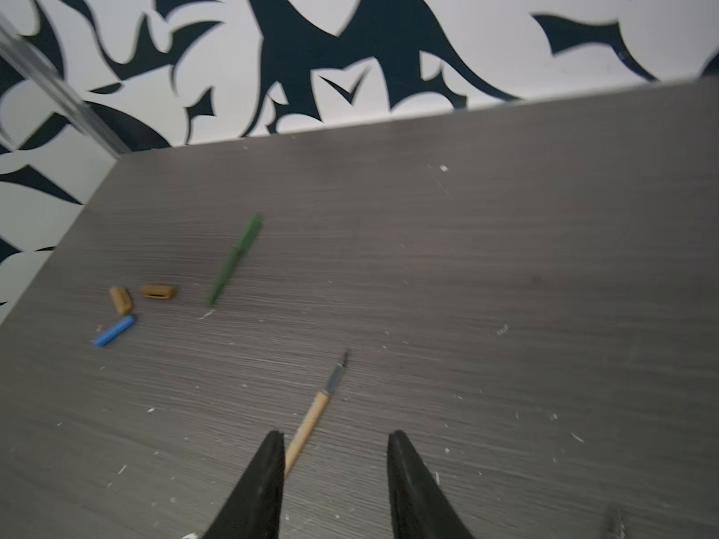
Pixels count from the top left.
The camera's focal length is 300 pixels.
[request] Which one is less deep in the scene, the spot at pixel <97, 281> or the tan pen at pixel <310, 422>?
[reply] Should be the tan pen at pixel <310, 422>.
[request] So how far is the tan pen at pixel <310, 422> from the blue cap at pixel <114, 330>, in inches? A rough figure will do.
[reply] Close to 13 in.
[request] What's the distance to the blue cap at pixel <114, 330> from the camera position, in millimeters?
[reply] It's 393 mm away.
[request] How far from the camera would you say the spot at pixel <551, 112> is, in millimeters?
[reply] Depth: 416 mm.
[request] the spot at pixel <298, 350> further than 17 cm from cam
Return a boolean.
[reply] True
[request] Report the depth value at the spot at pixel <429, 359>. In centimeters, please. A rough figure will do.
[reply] Roughly 29 cm.
